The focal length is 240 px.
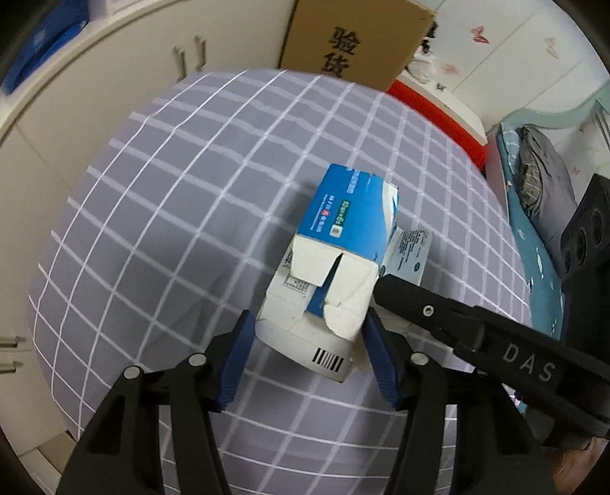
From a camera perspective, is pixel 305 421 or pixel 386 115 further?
pixel 386 115

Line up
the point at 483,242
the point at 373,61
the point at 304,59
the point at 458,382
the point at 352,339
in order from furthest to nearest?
the point at 304,59 > the point at 373,61 > the point at 483,242 > the point at 352,339 > the point at 458,382

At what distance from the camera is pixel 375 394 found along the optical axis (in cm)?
14.8

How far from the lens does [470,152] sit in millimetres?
1034

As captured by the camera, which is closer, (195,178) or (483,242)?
(195,178)

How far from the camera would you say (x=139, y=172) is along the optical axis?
145 millimetres

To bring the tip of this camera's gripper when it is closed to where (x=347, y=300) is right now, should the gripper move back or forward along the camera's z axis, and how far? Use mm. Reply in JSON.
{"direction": "back", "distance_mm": 22}

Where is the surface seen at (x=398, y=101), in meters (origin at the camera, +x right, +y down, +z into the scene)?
(0.123, -0.206, 0.248)

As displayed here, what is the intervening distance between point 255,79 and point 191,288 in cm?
22.3

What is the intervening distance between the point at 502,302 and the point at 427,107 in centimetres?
119.7

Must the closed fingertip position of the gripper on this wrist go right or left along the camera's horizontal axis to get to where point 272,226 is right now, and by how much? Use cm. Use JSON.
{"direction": "left", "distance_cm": 2.4}

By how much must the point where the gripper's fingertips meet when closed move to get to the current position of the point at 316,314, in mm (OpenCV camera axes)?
(5, -6, -19)

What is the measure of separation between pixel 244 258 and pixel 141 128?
16.5 centimetres

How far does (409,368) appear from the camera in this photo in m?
0.068

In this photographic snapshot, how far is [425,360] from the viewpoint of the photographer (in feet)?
0.227

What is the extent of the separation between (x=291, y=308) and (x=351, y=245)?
0.044m

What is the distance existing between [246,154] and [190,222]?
0.071 metres

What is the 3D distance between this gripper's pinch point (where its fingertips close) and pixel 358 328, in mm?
34

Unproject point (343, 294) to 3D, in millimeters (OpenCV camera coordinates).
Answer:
(17, 19, 109)

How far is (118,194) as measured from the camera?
0.137 metres

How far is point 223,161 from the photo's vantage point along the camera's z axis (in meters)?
0.165

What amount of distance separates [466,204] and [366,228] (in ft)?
0.653

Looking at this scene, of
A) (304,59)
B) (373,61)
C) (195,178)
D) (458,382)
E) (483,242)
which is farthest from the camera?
(304,59)

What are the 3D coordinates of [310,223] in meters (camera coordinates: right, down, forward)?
(0.002, -0.016, 0.121)

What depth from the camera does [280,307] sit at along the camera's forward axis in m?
0.119

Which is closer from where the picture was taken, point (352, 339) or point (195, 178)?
point (352, 339)

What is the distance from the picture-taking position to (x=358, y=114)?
0.713 ft
